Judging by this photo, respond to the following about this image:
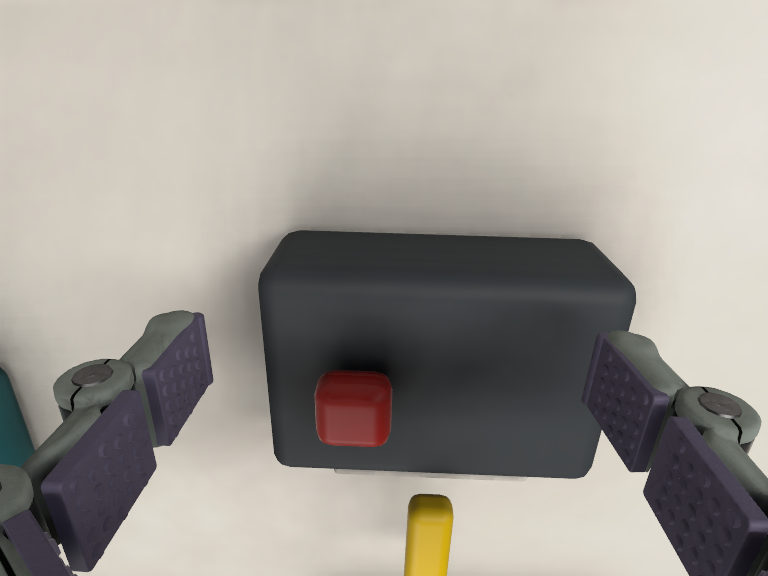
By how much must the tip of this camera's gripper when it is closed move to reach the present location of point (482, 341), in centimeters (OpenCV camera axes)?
(3.0, 0.0, 3.3)

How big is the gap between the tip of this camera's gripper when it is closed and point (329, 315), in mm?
39

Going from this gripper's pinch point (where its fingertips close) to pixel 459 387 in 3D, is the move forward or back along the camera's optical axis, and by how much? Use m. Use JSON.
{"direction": "forward", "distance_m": 0.042}

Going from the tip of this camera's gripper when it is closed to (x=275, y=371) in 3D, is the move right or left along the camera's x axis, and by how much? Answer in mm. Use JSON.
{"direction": "left", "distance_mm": 44}

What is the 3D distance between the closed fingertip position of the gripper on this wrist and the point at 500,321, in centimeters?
4.6

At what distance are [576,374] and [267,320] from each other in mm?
110

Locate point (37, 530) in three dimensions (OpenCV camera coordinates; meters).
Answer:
(-0.051, 0.036, 0.074)

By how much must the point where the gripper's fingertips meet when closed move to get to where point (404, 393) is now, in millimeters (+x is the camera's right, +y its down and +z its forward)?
(3, 20, 44)

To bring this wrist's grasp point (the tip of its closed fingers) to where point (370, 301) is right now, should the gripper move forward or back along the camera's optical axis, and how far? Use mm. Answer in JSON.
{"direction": "forward", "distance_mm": 28}

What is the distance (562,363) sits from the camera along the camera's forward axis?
175 millimetres

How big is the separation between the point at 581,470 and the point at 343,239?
0.130m

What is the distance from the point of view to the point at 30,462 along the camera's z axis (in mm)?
87

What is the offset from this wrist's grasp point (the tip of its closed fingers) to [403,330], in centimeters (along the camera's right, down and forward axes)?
(0.2, -0.4, 3.2)

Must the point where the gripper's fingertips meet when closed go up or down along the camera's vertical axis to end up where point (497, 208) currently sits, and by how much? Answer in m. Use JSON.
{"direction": "up", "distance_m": 0.051}

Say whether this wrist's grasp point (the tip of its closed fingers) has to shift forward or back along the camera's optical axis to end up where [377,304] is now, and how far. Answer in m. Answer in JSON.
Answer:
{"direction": "forward", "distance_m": 0.028}

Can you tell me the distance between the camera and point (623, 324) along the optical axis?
0.168m

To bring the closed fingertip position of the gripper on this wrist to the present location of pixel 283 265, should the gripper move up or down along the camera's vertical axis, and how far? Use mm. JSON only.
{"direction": "up", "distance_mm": 26}

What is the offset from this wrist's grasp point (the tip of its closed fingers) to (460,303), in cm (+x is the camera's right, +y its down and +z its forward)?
(2.1, -1.3, 2.7)

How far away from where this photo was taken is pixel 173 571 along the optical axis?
308 mm

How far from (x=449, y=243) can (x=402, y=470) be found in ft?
0.303
